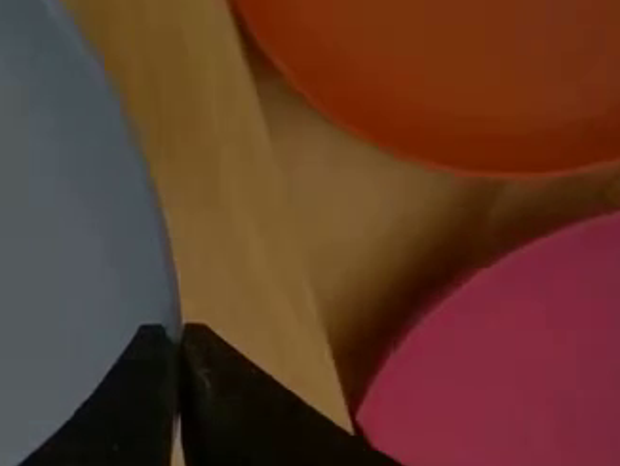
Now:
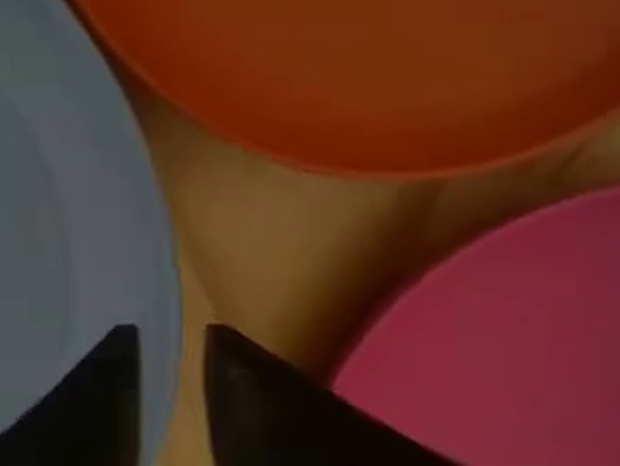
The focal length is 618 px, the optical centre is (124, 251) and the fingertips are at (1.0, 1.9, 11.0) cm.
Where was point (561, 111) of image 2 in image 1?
[619, 133]
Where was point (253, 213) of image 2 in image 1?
[332, 196]
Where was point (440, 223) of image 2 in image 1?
[496, 221]
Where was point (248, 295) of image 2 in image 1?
[313, 276]
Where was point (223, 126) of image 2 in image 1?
[332, 107]
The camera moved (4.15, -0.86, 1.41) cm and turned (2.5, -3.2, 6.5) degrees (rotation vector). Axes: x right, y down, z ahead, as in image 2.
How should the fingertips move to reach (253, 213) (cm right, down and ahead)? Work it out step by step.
In image 1: (332, 196)
Lens distortion: small
Without the rotation = (332, 196) rotated by (-2.5, 3.2, -6.5) degrees = (364, 197)
Disparity in x = 364 − 253 = 111 px
Pixels from centre = 364 − 124 = 240 px
Depth = (focal length × move right − pixels from centre × move ahead) ÷ disparity = (618 × 4.15 − 240 × 1.41) ÷ 111 = (2564.7 − 338.4) ÷ 111 = 2226.3 ÷ 111 = 20.1 cm
Right of the camera = (x − centre x) × depth ÷ focal length = (253 − 124) × 20.1 ÷ 618 = 4.2 cm
Down from the camera = (y − centre y) × depth ÷ focal length = (213 − 251) × 20.1 ÷ 618 = -1.2 cm
Offset = (right, down, depth) − fingertips = (4.2, -1.2, 20.1) − (1.0, 1.9, 11.0) = (3.2, -3.1, 9.1) cm
Between the fingers? no
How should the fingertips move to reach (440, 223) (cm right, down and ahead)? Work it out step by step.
In image 1: (496, 221)
Lens distortion: small
Without the rotation = (496, 221) rotated by (-2.5, 3.2, -6.5) degrees = (539, 202)
Disparity in x = 539 − 440 = 99 px
Pixels from centre = 539 − 124 = 415 px
Depth = (focal length × move right − pixels from centre × move ahead) ÷ disparity = (618 × 4.15 − 415 × 1.41) ÷ 99 = (2564.7 − 585.15) ÷ 99 = 1979.55 ÷ 99 = 20.0 cm
Right of the camera = (x − centre x) × depth ÷ focal length = (440 − 124) × 20.0 ÷ 618 = 10.2 cm
Down from the camera = (y − centre y) × depth ÷ focal length = (223 − 251) × 20.0 ÷ 618 = -0.9 cm
Offset = (right, down, depth) − fingertips = (10.2, -0.9, 20.0) − (1.0, 1.9, 11.0) = (9.2, -2.8, 9.0) cm
Between the fingers? no
